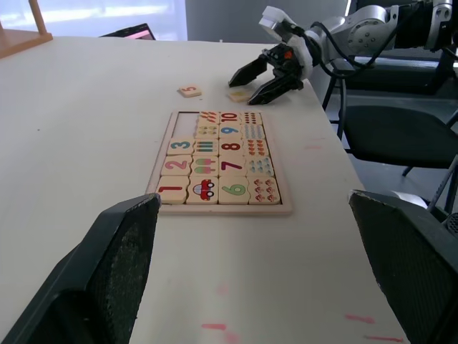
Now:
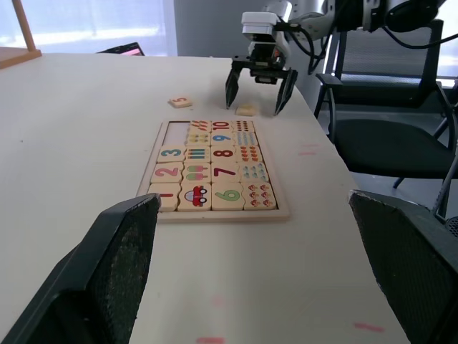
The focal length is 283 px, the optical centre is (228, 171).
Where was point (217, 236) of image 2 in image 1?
[223, 229]
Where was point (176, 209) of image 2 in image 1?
[185, 202]
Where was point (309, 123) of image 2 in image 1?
[317, 116]
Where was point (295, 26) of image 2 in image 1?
moved
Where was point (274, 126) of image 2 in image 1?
[282, 118]
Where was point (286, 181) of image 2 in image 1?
[291, 176]
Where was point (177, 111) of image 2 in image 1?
[186, 101]
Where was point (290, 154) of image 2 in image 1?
[296, 148]
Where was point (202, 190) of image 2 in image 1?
[210, 183]
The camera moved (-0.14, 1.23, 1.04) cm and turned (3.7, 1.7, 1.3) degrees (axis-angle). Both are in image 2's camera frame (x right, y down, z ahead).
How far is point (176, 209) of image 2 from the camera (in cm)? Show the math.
In image 1: (185, 202)
Lens distortion: small
Without the rotation = (185, 202) rotated by (-3.7, -1.7, -1.3) degrees = (177, 222)
Shift in y = 222 - 209 = 13 px
Pixels from centre = 222 - 171 = 51 px
Depth = (focal length * move down - pixels from centre * move ahead) / shift = (283 * 1.23 - 51 * 1.04) / 13 = (348.09 - 53.04) / 13 = 295.05 / 13 = 22.7 cm
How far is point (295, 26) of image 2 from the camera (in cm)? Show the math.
In image 1: it moved, so can't triangulate
Depth by eye: about 41.4 cm
